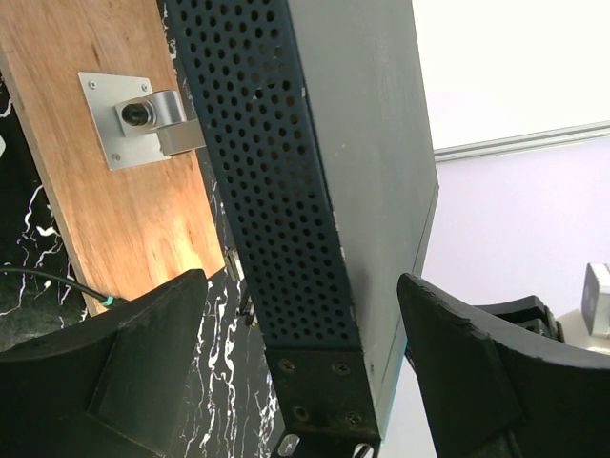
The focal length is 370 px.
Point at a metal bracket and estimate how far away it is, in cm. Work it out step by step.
Location: (143, 128)
Endpoints: (131, 76), (159, 161)
Span in pixels = sqrt((159 - 131)**2 + (161 - 76)**2) = 89 px
True span ~ 10.0 cm
Depth = focal length * true span / span in pixels = 370 * 10.0 / 89 = 41.6 cm
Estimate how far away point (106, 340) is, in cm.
7.7
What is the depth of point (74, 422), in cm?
6.5
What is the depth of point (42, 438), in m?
0.060
